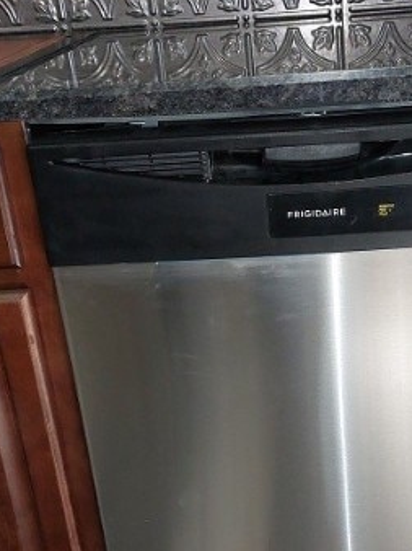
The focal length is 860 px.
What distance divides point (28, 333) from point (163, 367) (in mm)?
176

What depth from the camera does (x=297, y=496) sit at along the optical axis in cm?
114

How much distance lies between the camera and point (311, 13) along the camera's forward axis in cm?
152

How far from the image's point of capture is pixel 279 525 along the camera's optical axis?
3.78 ft

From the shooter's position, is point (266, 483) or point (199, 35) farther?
point (199, 35)

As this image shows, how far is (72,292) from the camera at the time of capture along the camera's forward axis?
1.09 m

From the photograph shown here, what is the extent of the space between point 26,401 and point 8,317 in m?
0.12

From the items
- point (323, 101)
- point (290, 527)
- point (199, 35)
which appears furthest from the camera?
point (199, 35)

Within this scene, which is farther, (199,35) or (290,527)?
(199,35)

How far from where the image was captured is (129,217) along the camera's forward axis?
1041mm

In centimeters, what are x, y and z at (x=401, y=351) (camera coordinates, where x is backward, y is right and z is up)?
(-104, 24, -9)

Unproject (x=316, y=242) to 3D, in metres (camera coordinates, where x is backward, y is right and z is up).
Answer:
(-1.02, 0.13, 0.04)

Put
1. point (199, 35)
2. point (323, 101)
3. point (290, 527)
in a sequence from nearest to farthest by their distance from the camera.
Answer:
point (323, 101) → point (290, 527) → point (199, 35)

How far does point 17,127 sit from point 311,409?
50 centimetres

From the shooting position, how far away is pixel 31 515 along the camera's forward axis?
1.21 m

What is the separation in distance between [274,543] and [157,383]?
0.29m

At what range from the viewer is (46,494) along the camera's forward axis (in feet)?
3.90

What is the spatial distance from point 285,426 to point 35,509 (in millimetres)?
378

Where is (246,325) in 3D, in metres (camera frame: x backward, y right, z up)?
(-1.06, 0.05, -0.06)

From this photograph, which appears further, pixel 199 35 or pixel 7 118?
pixel 199 35

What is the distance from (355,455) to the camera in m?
1.10

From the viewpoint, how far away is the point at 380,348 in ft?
3.44

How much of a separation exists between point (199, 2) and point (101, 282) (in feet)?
2.25
